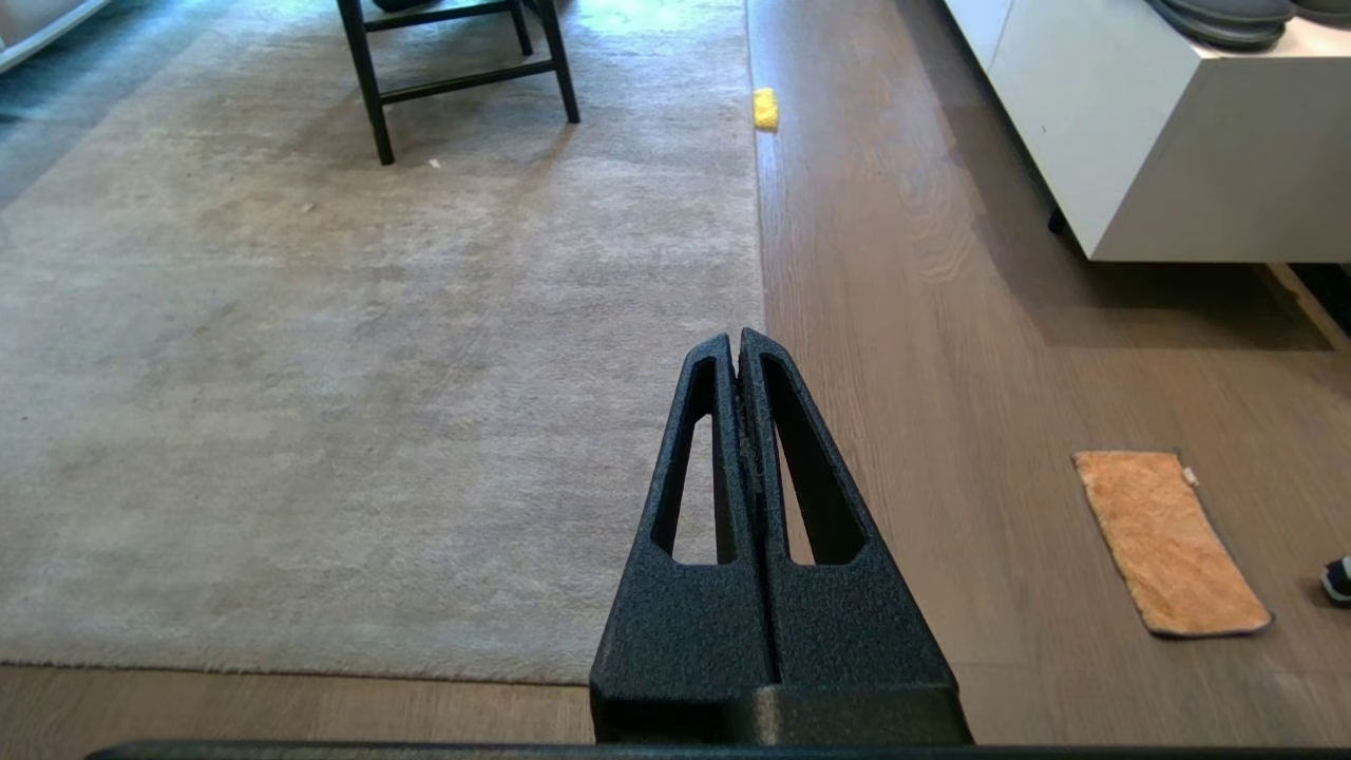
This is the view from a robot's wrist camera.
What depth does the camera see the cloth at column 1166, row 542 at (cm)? Looks like 81.9 centimeters.
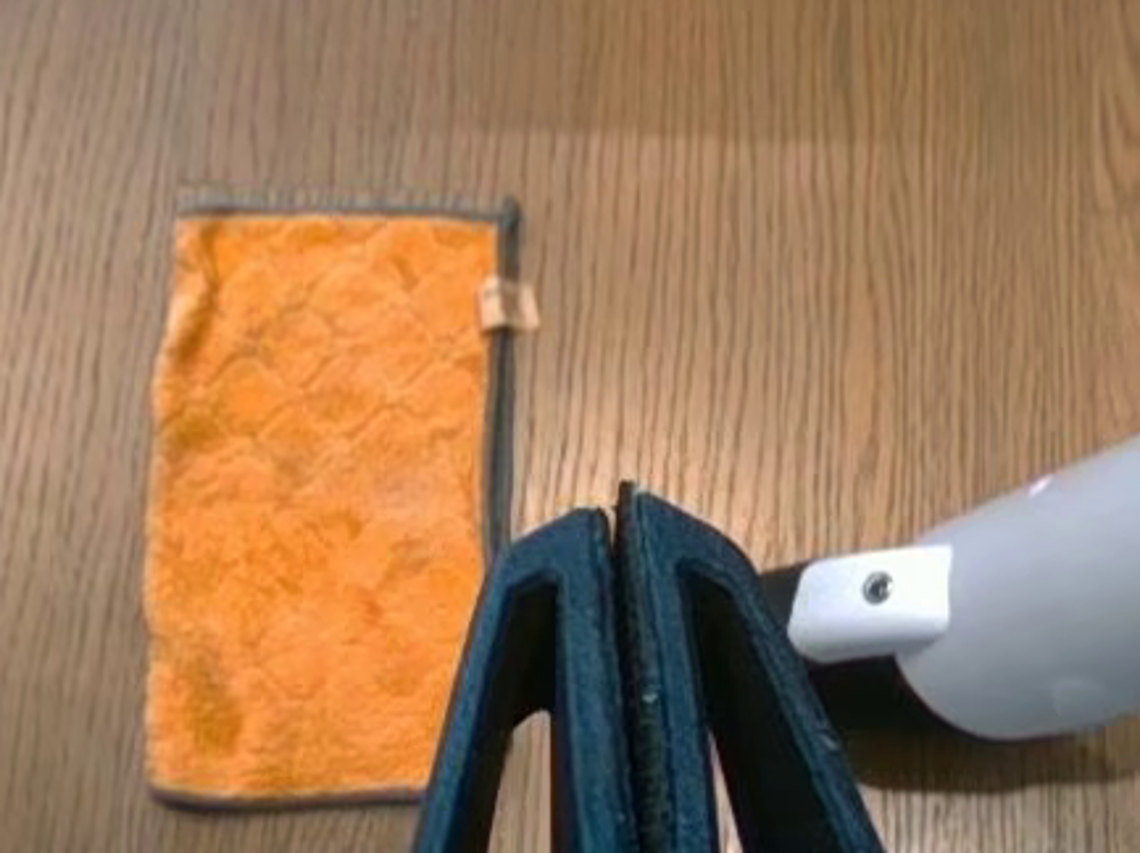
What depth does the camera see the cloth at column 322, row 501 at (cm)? Looks like 67.2 centimeters.
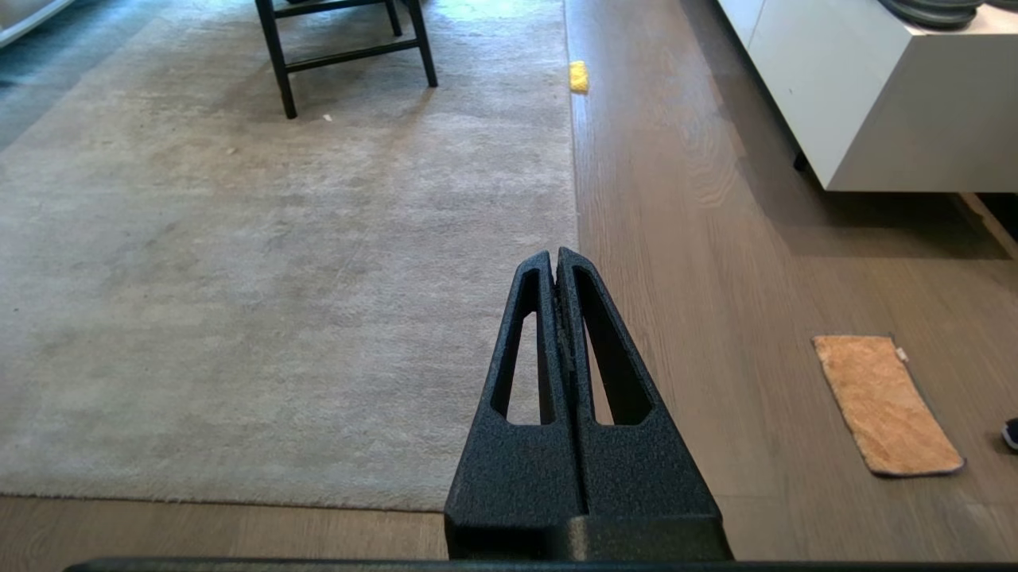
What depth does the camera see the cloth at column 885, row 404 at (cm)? Looks like 81.1 centimeters.
